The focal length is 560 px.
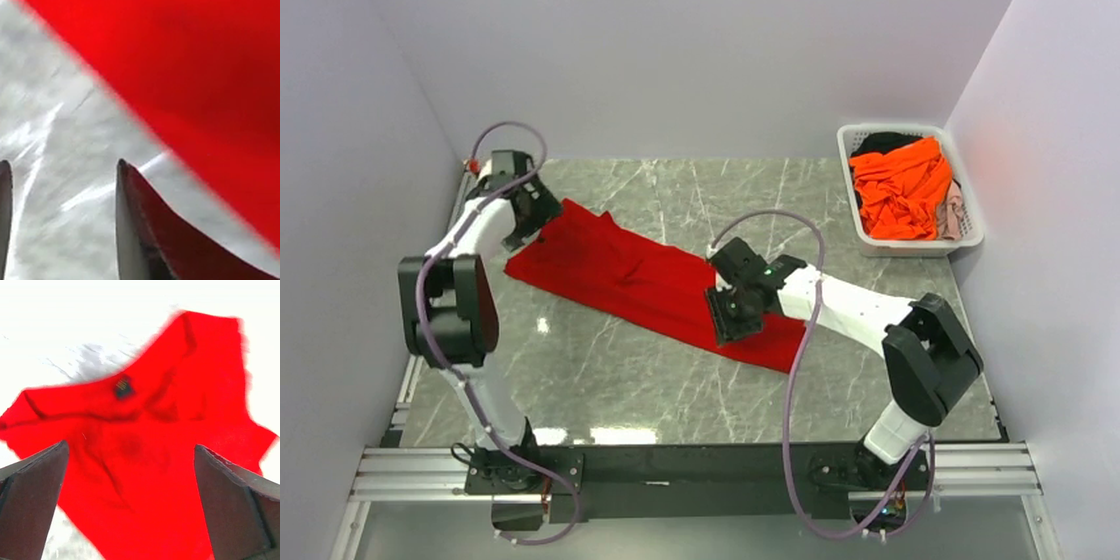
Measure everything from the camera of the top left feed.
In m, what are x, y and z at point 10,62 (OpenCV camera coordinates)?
(-0.046, -0.027, 0.193)

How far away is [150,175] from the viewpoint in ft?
0.695

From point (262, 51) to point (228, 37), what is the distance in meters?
0.011

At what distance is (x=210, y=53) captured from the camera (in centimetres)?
17.8

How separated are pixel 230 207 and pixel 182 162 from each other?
0.085 ft

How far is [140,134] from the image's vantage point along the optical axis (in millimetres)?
202

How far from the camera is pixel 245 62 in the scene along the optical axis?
0.583 feet

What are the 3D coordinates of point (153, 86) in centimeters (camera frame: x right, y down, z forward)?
(0.4, -1.8, 18.9)

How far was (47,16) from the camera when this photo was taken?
7.08 inches

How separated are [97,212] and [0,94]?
0.062 m

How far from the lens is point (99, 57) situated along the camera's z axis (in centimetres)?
18.6

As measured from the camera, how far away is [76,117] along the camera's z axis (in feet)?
0.663

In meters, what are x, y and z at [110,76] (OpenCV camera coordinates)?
(-0.010, -0.022, 0.189)

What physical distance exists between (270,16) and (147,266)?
0.352 ft

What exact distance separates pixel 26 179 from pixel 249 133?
89mm

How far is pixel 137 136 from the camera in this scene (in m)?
0.202

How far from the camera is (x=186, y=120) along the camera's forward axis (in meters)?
0.194
